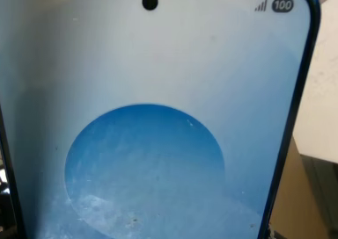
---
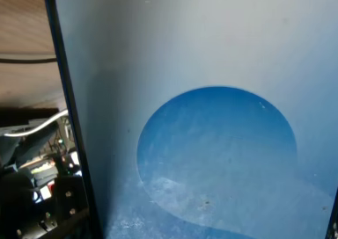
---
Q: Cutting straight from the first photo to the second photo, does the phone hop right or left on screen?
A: right
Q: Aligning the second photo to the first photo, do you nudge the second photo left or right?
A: left
